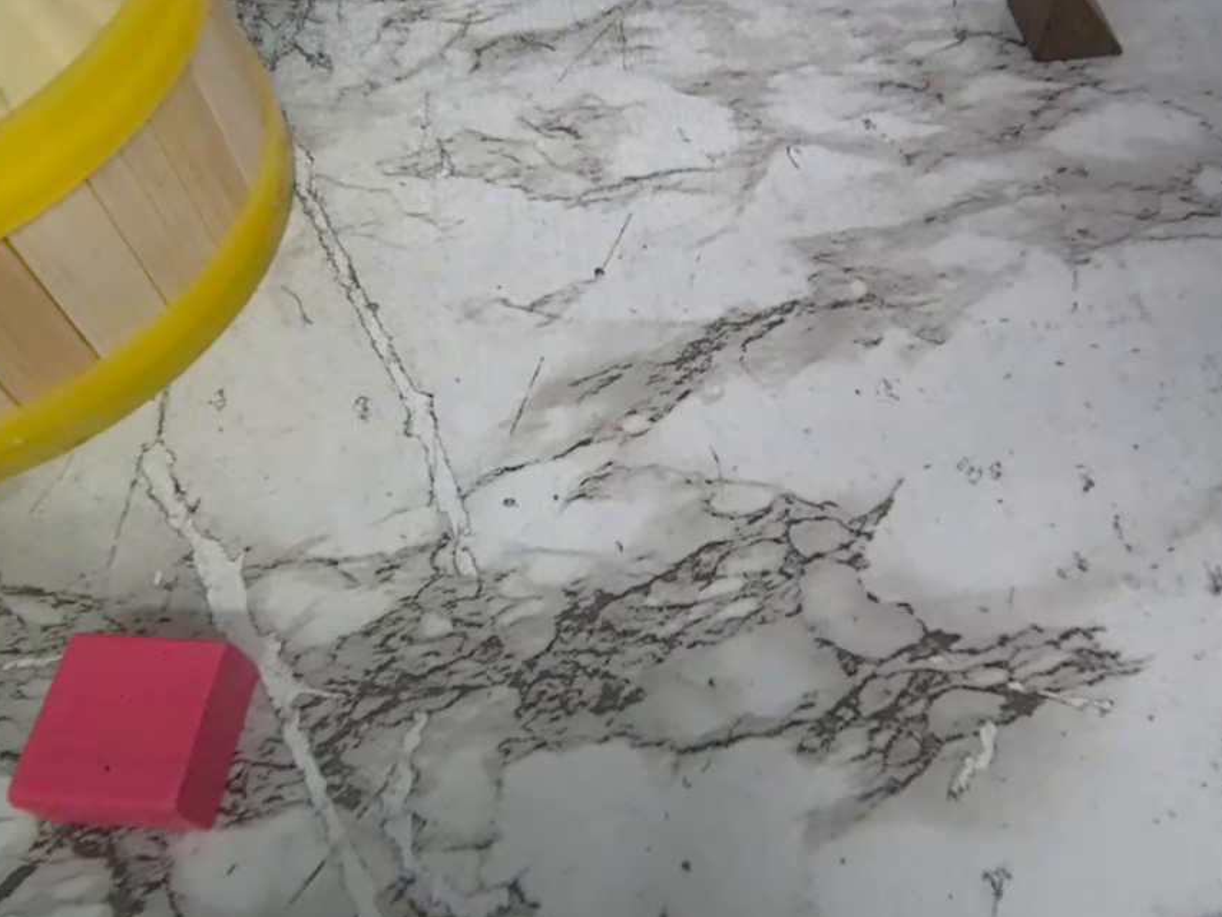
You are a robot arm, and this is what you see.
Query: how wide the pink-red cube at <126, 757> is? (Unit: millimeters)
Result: approx. 34 mm
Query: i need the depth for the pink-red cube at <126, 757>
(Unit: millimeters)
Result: approx. 169 mm
